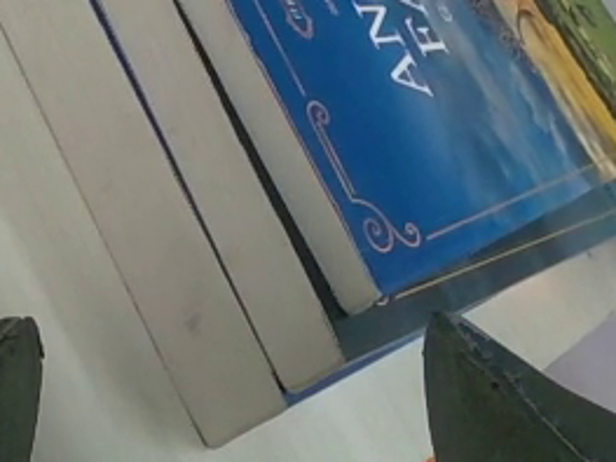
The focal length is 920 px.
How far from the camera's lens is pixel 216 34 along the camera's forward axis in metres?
0.17

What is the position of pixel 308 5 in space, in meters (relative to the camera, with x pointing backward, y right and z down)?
(-0.189, 0.000, -0.046)

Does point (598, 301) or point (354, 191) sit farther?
point (598, 301)

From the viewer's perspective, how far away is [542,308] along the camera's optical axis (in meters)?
0.33

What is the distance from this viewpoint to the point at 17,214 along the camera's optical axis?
0.18 metres

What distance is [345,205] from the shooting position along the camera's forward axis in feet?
0.55

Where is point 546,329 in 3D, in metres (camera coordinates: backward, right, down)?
(-0.326, 0.082, 0.034)

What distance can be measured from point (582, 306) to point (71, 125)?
231 mm

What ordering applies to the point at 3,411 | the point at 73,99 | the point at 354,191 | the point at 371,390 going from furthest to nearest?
the point at 371,390 → the point at 73,99 → the point at 354,191 → the point at 3,411

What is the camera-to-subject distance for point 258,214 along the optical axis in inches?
6.85

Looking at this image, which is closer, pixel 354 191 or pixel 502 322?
pixel 354 191

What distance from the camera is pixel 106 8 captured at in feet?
0.61

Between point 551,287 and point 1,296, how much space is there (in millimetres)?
228

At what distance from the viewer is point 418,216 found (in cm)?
18.3

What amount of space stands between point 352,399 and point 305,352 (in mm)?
64

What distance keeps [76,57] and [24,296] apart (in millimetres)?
54

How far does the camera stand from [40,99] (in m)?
0.20

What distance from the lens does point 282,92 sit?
0.558ft

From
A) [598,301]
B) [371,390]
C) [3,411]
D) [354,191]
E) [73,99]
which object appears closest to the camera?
[3,411]

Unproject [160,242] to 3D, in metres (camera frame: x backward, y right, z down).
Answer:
(-0.187, -0.031, 0.002)

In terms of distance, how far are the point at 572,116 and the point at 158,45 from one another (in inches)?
5.36

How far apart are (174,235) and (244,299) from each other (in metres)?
0.02
